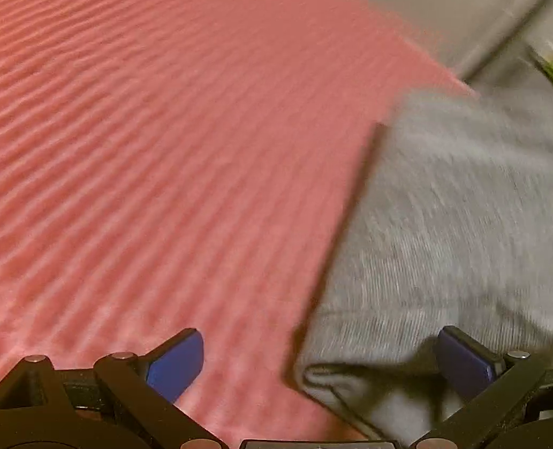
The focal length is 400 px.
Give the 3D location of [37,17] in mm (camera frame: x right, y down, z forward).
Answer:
(-200, -169, 251)

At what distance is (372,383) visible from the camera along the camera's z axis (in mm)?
170

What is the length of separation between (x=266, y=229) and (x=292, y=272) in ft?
0.097

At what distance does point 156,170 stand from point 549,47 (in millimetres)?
1730

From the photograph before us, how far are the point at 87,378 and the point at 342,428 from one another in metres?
0.138

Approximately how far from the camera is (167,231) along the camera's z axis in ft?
0.675

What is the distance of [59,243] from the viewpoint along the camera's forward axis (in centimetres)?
17.6

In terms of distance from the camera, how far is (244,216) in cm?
23.1

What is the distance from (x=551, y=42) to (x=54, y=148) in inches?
72.91

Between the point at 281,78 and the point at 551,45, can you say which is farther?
the point at 551,45

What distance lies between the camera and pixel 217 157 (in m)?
0.246

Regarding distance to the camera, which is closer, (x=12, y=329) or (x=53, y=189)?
(x=12, y=329)

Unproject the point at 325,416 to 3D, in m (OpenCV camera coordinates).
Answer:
(0.023, 0.096, 0.182)

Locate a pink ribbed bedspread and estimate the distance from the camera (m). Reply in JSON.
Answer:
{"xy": [102, 123], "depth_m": 0.225}

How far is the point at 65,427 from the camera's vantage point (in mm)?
62

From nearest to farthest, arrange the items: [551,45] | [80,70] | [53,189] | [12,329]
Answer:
[12,329] < [53,189] < [80,70] < [551,45]

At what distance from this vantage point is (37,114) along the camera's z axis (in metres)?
0.211

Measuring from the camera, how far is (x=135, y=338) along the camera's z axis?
0.168 m
